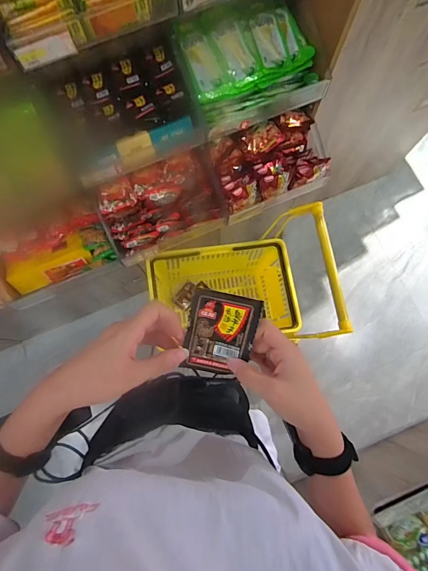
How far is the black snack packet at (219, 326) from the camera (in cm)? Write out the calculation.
Edges: (232, 294), (215, 375)
Real size ≈ 8.7 cm
Size in the image = √((232 - 215)² + (375 - 294)²) = 83 px
Focal length ≈ 360 px
Distance = focal length · real size / size in the image = 360 · 8.7 / 83 = 37.7 cm
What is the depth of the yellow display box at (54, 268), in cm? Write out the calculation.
Edges: (6, 281), (87, 250)
Real size ≈ 23.0 cm
Size in the image = √((87 - 6)² + (281 - 250)²) = 87 px
Distance = focal length · real size / size in the image = 360 · 23.0 / 87 = 95.2 cm
